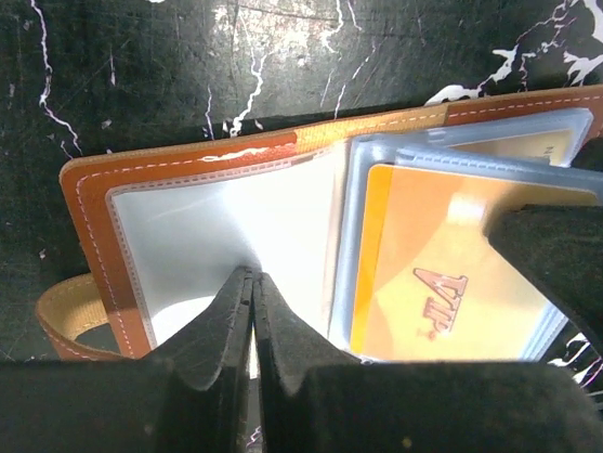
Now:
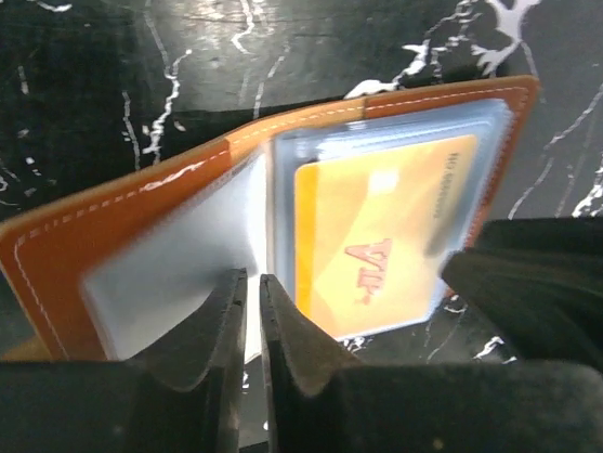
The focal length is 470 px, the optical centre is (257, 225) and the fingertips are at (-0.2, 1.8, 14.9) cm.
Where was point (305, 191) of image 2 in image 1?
[375, 195]
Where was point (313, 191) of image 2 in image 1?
[384, 196]
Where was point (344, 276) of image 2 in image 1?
[409, 302]
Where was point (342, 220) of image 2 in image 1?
[412, 235]
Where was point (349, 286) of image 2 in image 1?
[413, 314]
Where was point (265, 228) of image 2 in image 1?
[329, 232]
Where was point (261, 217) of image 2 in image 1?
[327, 221]
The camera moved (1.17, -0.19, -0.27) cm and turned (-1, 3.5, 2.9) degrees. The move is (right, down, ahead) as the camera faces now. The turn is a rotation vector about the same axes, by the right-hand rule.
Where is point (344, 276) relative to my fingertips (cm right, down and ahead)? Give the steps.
Match in image 1: (409, 302)
Lens distortion: small
Without the rotation = (409, 302) rotated by (1, -3.5, -2.9) degrees = (381, 285)
Parallax in x = 381 - 344 = 37 px
Pixels from centre = 381 - 257 = 124 px
Depth = (focal length × move right - pixels from centre × move ahead) / parallax = (470 × 1.17 - 124 × (-0.27)) / 37 = (549.9 - (-33.48)) / 37 = 583.38 / 37 = 15.8 cm
Right of the camera = (x - centre x) × depth / focal length = (344 - 257) × 15.8 / 470 = 2.9 cm
Down from the camera = (y - centre y) × depth / focal length = (276 - 225) × 15.8 / 470 = 1.7 cm
Offset = (right, down, depth) - fingertips = (2.9, 1.7, 15.8) - (-0.2, 1.8, 14.9) = (3.1, -0.1, 0.9) cm
If I closed now, would that point be between the fingertips? maybe
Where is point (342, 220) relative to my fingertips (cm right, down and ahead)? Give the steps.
Match in image 1: (412, 235)
Lens distortion: small
Without the rotation = (412, 235) rotated by (1, -3.5, -2.9) degrees = (381, 220)
Parallax in x = 381 - 342 = 39 px
Pixels from centre = 381 - 257 = 124 px
Depth = (focal length × move right - pixels from centre × move ahead) / parallax = (470 × 1.17 - 124 × (-0.27)) / 39 = (549.9 - (-33.48)) / 39 = 583.38 / 39 = 15.0 cm
Right of the camera = (x - centre x) × depth / focal length = (342 - 257) × 15.0 / 470 = 2.7 cm
Down from the camera = (y - centre y) × depth / focal length = (220 - 225) × 15.0 / 470 = -0.2 cm
Offset = (right, down, depth) - fingertips = (2.7, -0.2, 15.0) - (-0.2, 1.8, 14.9) = (2.9, -2.0, 0.1) cm
If I closed now, would that point be between the fingertips? no
